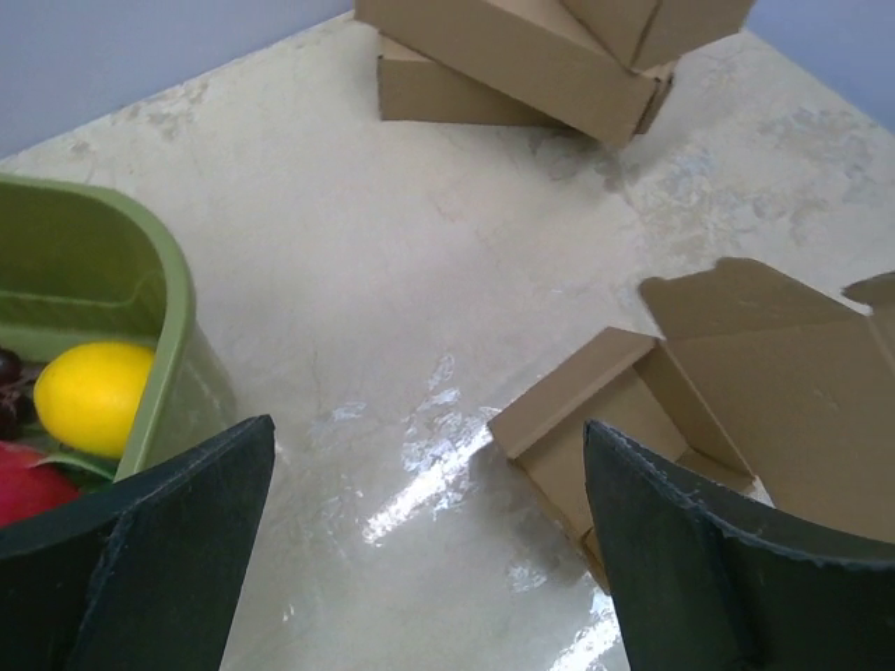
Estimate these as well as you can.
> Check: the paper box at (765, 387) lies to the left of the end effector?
No
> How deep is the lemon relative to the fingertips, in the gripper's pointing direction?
9.5cm
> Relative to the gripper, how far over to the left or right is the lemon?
19.1cm left
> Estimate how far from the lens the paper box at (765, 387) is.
26.2cm
